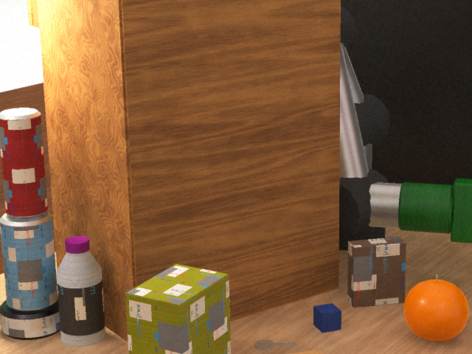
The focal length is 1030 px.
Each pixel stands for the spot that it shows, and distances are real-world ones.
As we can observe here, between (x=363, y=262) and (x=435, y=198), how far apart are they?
0.15 meters

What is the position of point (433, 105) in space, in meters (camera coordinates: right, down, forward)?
(0.355, -0.130, 1.862)

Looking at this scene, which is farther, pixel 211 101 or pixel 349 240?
pixel 349 240

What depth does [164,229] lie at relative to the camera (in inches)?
50.50

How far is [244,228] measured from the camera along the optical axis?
4.445 ft

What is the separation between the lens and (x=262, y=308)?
1403 mm

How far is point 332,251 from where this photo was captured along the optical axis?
145.4cm

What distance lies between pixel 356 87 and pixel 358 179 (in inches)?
6.99

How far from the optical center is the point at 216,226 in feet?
4.36

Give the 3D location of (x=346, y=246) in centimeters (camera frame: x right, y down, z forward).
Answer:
(17.3, 10.9, 162.1)

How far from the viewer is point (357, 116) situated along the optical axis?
1.57 meters

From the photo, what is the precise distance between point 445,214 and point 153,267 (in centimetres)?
43.6

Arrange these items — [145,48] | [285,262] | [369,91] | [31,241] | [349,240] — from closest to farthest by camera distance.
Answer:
[145,48], [31,241], [285,262], [349,240], [369,91]

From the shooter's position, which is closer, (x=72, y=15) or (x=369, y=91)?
(x=72, y=15)

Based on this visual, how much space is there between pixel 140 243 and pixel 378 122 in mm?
507

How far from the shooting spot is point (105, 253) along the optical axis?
132.9 cm

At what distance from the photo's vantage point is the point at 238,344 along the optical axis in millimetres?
1305
